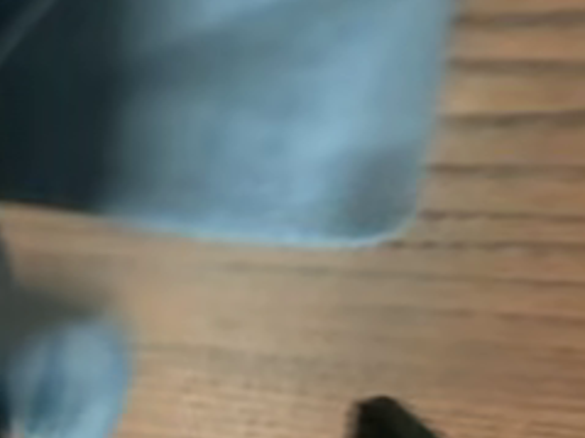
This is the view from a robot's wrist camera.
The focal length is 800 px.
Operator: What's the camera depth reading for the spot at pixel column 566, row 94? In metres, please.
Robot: 0.121
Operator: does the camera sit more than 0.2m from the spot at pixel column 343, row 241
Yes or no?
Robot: no
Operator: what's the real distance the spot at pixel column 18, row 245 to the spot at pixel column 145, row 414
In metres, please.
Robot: 0.054
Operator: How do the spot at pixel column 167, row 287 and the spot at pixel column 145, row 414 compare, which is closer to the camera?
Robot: spot at pixel column 167, row 287
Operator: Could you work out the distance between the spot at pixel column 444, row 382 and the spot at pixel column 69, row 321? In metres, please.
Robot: 0.075
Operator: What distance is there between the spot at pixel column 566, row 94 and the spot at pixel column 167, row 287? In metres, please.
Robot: 0.076
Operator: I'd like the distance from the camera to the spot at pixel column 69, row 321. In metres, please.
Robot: 0.157
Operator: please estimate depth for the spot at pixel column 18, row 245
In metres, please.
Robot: 0.144
